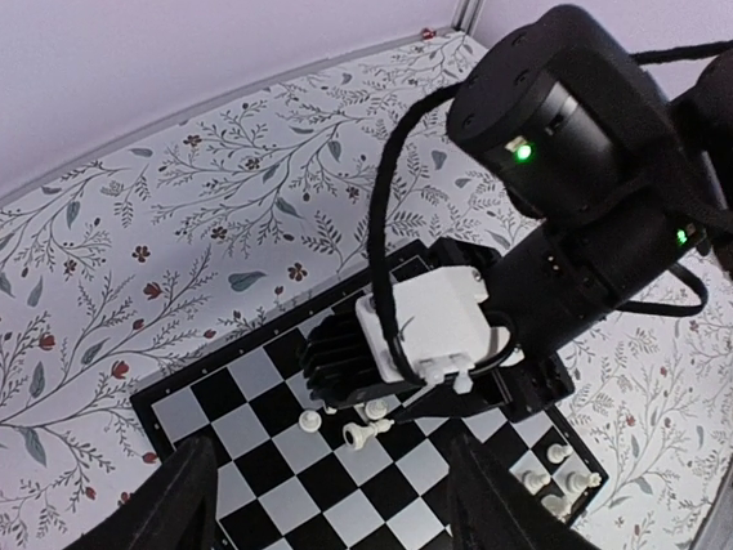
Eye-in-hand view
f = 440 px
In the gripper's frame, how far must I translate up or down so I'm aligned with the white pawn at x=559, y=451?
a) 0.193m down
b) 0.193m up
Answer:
a
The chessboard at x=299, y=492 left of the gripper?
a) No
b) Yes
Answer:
b
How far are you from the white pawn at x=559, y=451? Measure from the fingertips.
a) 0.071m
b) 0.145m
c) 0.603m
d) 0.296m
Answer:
d
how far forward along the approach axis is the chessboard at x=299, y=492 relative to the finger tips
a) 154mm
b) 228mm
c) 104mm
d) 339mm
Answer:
c
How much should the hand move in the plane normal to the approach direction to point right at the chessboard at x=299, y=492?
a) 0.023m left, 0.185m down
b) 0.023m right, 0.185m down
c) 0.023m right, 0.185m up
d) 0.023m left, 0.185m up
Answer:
a
